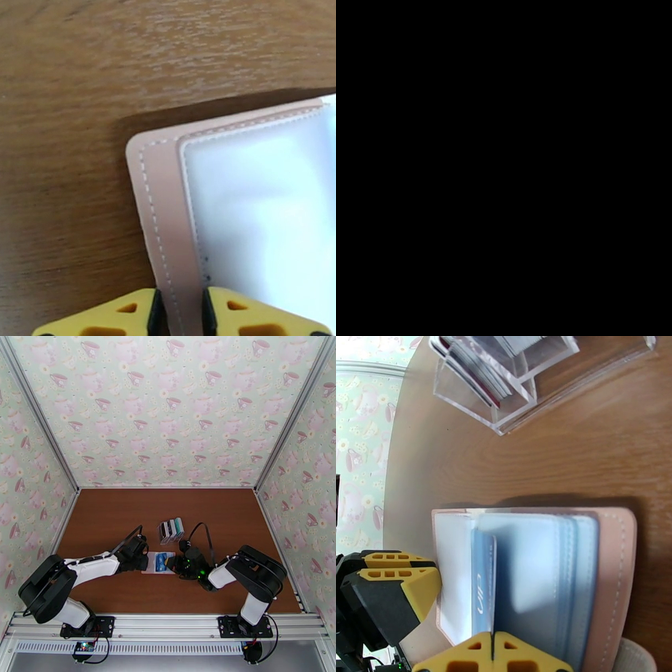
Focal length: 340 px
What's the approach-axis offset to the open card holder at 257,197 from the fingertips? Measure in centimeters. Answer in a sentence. The axial distance from the jaws to the open card holder at 257,197 is 1.4 centimetres.
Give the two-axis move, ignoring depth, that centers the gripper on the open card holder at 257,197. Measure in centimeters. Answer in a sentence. The sideways and vertical offset from the gripper's axis to the open card holder at 257,197 is 1.7 centimetres right and 2.6 centimetres up.
